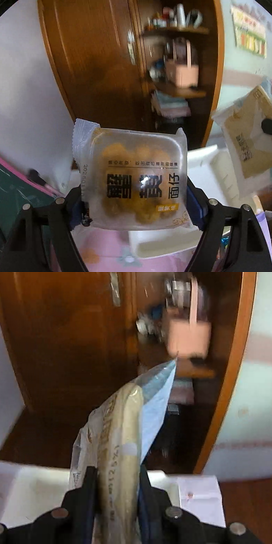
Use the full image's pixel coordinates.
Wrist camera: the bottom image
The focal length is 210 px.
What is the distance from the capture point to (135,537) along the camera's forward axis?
85 mm

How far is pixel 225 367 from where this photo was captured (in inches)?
26.86

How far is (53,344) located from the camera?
1.300m

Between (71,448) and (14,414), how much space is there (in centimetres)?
54.5

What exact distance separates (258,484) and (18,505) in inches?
52.70

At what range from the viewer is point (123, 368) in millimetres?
1414

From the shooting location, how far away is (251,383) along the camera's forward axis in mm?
728

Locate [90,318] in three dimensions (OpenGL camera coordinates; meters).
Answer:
(-0.269, 0.546, -1.197)

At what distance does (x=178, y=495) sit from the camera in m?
0.345

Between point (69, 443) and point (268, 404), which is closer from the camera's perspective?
point (268, 404)

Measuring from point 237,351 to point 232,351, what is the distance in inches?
0.74

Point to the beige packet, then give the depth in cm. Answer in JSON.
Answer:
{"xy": [120, 455], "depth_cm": 9.4}

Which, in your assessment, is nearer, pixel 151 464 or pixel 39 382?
pixel 151 464

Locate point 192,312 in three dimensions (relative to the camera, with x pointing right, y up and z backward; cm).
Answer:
(21.4, 35.6, -71.7)

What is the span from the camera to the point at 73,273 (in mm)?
1009

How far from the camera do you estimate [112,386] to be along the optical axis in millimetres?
1510

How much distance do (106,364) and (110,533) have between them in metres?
1.371

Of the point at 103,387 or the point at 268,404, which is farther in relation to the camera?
the point at 103,387

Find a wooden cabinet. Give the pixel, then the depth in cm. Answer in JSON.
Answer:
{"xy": [59, 316], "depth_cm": 117.6}
